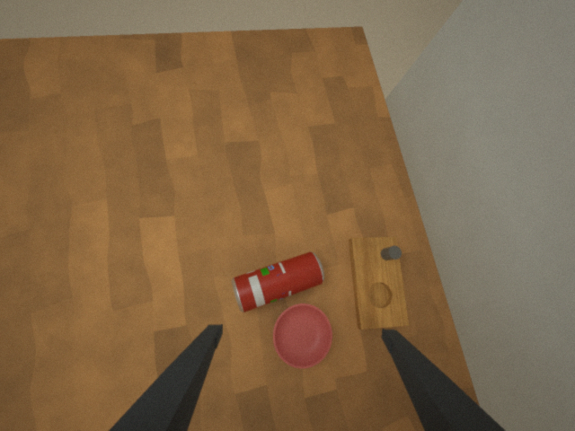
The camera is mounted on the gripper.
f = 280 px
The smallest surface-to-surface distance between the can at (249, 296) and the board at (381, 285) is 6.0 centimetres.
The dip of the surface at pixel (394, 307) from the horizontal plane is 1 degree.
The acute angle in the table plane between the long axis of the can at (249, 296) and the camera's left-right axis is 19 degrees.
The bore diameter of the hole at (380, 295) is 4.1 centimetres.
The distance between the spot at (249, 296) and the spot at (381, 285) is 22.9 centimetres.
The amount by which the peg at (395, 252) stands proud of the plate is 2.8 centimetres.
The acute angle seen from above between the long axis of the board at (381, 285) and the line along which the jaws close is 85 degrees.
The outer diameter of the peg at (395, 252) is 2.2 centimetres.
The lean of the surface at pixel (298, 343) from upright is 90 degrees.
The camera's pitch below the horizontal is 74 degrees.
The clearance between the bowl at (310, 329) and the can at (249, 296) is 1.6 centimetres.
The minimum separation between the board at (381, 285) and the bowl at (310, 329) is 5.0 centimetres.
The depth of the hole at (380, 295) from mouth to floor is 1.2 centimetres.
